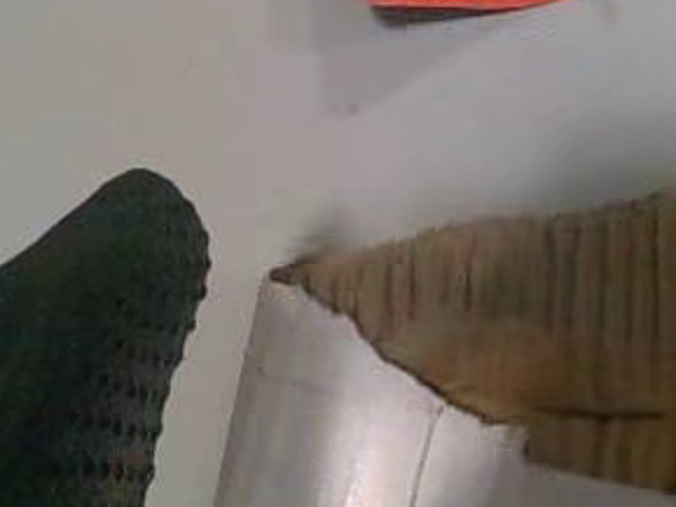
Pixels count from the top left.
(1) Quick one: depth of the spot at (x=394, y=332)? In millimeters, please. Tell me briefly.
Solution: About 147 millimeters from the camera.
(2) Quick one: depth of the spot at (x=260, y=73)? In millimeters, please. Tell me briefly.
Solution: About 183 millimeters from the camera.
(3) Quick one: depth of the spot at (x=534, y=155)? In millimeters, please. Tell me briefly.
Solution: About 150 millimeters from the camera.
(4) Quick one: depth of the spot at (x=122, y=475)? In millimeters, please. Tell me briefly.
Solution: About 83 millimeters from the camera.
